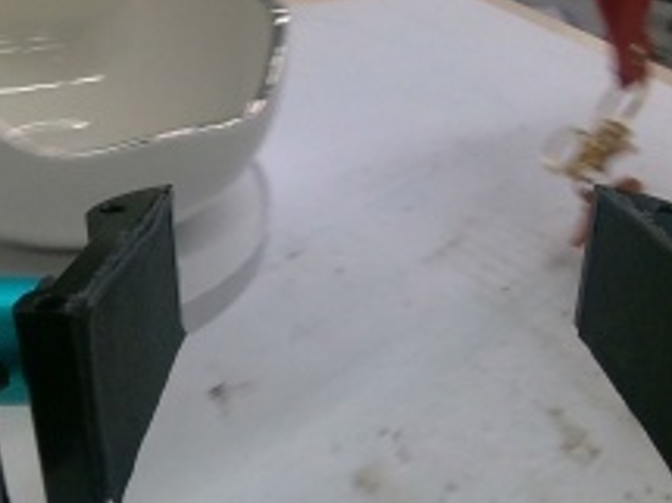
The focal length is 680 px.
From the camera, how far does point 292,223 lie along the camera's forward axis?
0.288 m

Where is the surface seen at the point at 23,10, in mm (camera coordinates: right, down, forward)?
(-113, -87, 239)

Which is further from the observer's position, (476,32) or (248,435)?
(476,32)

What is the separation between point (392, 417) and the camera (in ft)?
0.716

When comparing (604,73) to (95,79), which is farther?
(604,73)

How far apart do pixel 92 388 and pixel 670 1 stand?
407.0 cm

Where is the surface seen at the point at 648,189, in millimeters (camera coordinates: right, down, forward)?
(179, -36, 391)

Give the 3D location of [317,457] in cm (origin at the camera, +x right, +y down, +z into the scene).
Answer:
(-0.6, 6.0, 20.0)

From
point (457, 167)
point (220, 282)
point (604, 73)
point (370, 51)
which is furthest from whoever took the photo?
point (604, 73)

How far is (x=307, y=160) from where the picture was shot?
13.00 inches

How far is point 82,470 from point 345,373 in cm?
15.8

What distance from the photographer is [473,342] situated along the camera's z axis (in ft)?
0.837

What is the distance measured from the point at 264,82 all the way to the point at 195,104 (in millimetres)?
50

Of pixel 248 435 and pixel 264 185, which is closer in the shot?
pixel 248 435

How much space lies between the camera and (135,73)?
0.262m

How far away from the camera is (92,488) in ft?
0.246

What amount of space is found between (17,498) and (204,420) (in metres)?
0.053

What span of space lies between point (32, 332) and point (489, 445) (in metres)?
0.176

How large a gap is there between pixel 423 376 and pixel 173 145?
116mm

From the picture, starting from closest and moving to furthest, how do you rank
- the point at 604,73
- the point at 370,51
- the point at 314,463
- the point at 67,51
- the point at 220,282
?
the point at 314,463
the point at 220,282
the point at 67,51
the point at 370,51
the point at 604,73

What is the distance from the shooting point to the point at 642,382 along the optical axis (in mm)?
91

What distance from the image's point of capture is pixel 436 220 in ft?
1.031

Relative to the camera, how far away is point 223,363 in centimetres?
21.9
